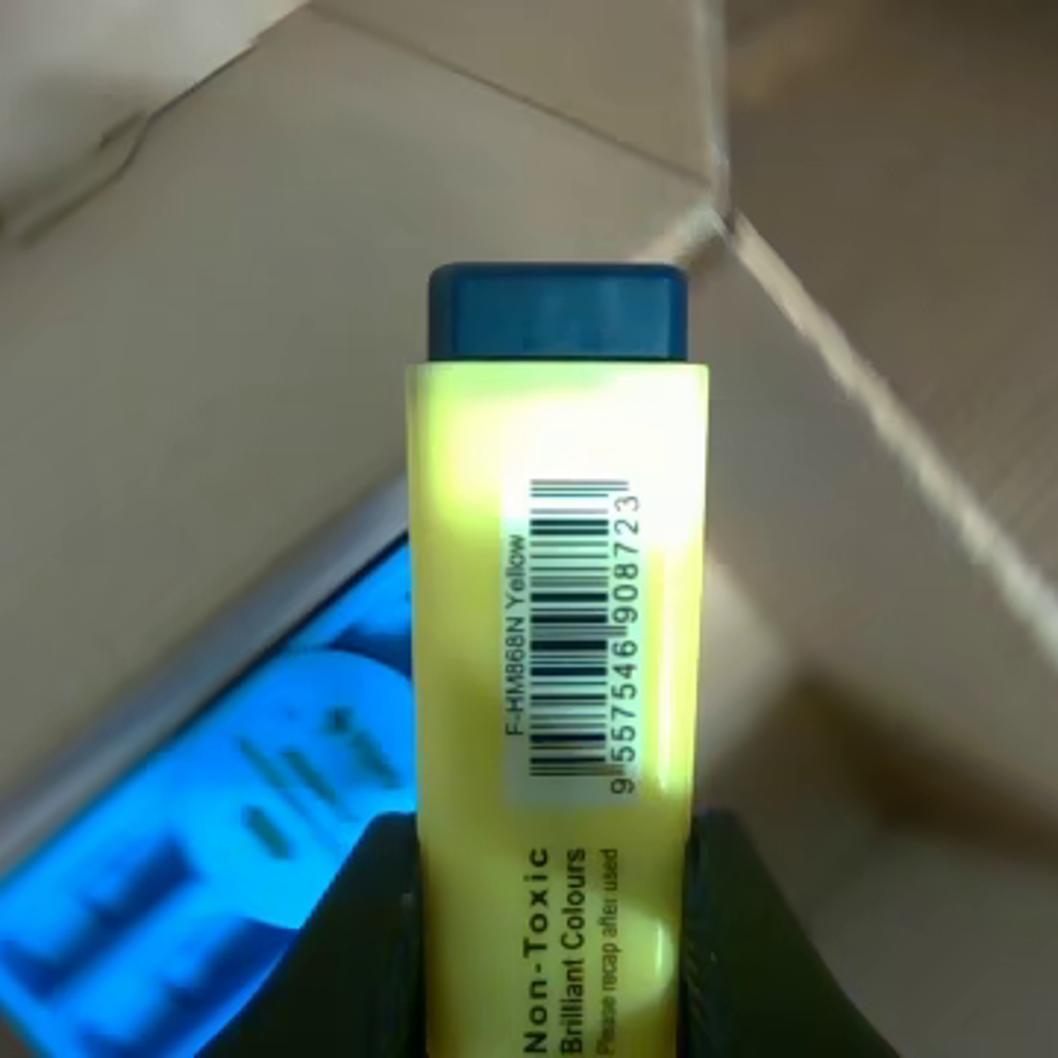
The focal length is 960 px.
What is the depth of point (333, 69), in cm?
19.2
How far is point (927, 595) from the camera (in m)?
0.157
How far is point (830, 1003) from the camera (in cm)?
6.0
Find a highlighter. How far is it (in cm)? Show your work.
Position in the image: (559, 386)
Edges: (415, 661), (695, 661)
Size in the image = 695 − 415 = 280 px
Actual size ≈ 2.4 cm
Distance = focal length × actual size / size in the image = 960 × 2.4 / 280 = 8.2 cm
